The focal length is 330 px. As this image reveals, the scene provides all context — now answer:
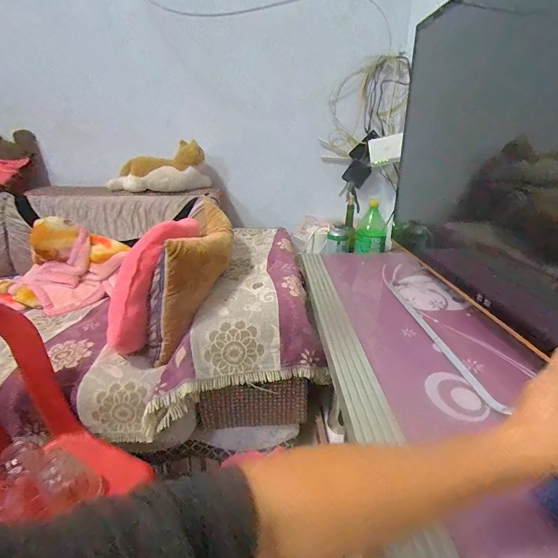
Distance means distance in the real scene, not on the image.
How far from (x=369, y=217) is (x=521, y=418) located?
0.91 meters

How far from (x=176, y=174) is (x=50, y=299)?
617mm

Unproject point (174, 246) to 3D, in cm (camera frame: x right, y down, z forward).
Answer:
(-21.3, -6.5, 67.7)

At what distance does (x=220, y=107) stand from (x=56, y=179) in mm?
1004

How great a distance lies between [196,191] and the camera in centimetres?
132.9

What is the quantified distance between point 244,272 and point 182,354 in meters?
0.33

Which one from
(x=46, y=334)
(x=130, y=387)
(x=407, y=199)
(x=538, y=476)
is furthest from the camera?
(x=407, y=199)

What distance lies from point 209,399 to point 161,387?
0.11 m

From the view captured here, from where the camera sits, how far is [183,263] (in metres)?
0.70

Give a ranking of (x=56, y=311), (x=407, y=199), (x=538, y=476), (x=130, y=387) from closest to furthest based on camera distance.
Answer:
(x=538, y=476)
(x=130, y=387)
(x=56, y=311)
(x=407, y=199)

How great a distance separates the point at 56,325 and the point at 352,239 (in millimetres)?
970

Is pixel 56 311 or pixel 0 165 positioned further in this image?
pixel 0 165

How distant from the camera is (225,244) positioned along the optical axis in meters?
0.82

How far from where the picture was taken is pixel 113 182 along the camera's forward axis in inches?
51.16

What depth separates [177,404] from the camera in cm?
73.0

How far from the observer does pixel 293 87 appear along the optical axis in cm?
134.3

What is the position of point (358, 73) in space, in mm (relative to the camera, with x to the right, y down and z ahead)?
(316, -822, 1332)

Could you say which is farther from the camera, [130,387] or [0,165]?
[0,165]

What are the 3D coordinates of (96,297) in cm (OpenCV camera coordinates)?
(-61.8, 6.1, 112.9)

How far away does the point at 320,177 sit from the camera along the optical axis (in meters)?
1.51

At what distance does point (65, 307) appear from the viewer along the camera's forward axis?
3.572 ft

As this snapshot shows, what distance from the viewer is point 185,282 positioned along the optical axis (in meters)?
0.72

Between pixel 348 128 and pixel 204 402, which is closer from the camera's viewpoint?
pixel 204 402
